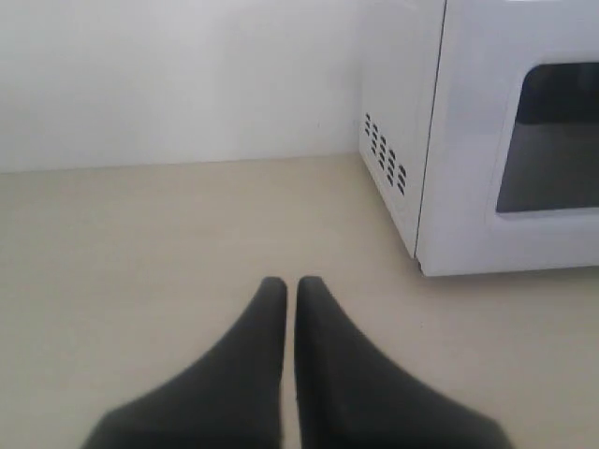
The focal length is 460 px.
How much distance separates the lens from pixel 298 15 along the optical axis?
573mm

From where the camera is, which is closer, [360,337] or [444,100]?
[360,337]

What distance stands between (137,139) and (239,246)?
263mm

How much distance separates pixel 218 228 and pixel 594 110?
0.37 metres

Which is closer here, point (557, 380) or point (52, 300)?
point (557, 380)

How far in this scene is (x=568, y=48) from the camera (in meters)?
0.31

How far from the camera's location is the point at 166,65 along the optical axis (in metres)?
0.59

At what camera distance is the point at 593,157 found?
0.36 meters

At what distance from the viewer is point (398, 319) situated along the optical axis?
15.04 inches

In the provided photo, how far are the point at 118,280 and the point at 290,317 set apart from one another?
0.38 metres

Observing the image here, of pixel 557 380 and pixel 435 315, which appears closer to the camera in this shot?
pixel 557 380

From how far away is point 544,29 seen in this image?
30.2 centimetres

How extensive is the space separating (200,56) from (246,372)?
0.57 meters

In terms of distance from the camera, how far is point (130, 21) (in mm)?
564

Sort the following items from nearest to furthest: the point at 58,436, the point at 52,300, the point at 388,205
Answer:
the point at 58,436 < the point at 52,300 < the point at 388,205

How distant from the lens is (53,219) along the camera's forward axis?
0.55 meters

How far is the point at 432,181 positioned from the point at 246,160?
14.15 inches

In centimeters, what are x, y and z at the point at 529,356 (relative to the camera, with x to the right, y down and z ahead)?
(17.1, 11.3, 34.4)

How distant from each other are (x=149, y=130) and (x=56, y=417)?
1.333 feet

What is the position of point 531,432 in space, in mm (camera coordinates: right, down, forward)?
(147, 144, 292)

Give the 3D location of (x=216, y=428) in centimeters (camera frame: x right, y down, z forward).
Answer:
(-0.9, 2.5, 5.1)

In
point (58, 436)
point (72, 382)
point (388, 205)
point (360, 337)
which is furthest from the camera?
point (388, 205)

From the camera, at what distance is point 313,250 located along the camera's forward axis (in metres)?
0.47
